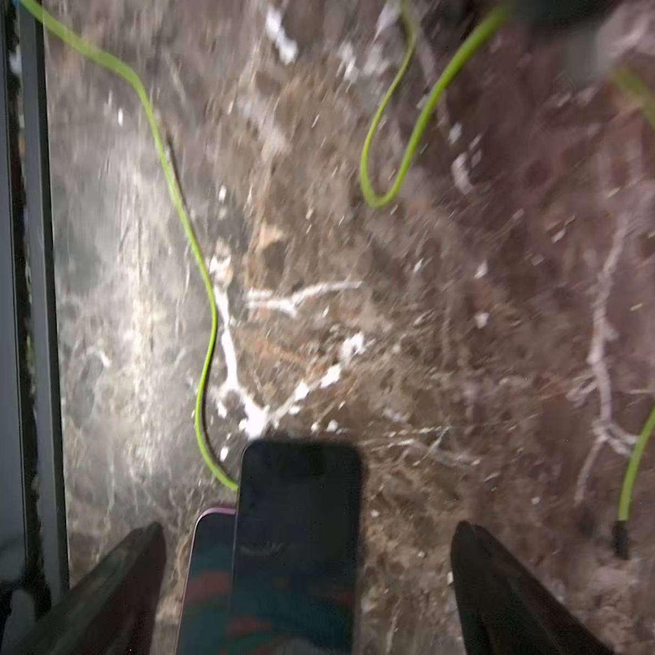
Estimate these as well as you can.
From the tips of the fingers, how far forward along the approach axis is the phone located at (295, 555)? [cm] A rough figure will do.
8 cm
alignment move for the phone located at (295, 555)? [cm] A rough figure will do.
left by 1 cm, then down by 12 cm
